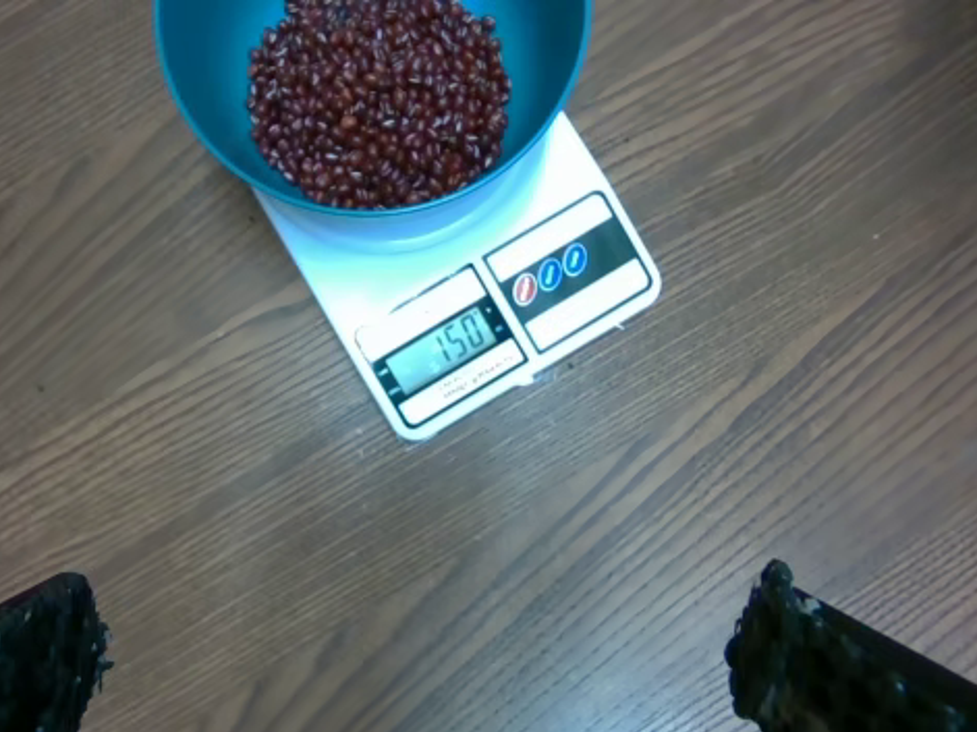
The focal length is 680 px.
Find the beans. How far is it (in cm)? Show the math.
Location: (378, 104)
Edges: (247, 104), (507, 104)
Span in pixels = 507 − 247 = 260 px
Actual span ≈ 11.9 cm
Depth = focal length × actual span ÷ span in pixels = 680 × 11.9 ÷ 260 = 31.1 cm
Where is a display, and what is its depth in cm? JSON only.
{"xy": [447, 343], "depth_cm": 33.3}
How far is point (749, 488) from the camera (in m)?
0.342
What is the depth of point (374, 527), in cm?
34.2
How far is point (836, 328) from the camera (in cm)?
34.8
